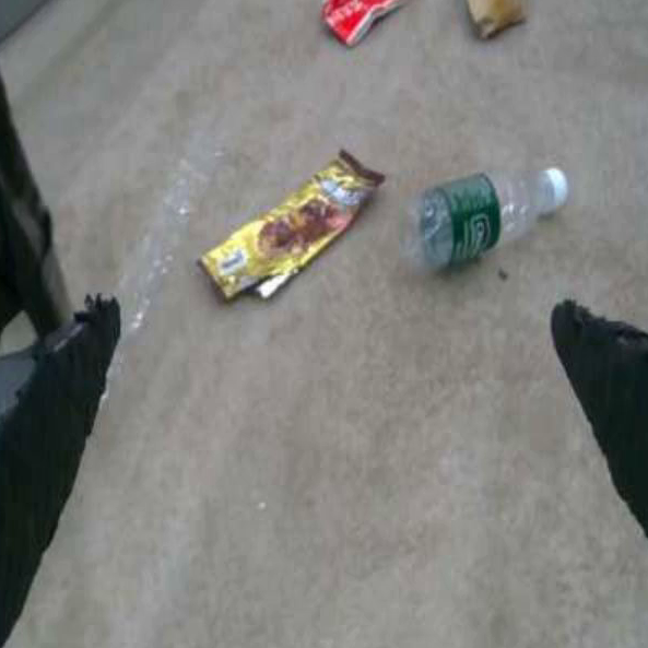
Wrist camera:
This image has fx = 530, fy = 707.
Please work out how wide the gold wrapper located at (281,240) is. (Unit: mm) 67 millimetres
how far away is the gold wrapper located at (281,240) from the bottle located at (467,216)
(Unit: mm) 191 millimetres
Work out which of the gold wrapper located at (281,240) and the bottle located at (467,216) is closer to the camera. The bottle
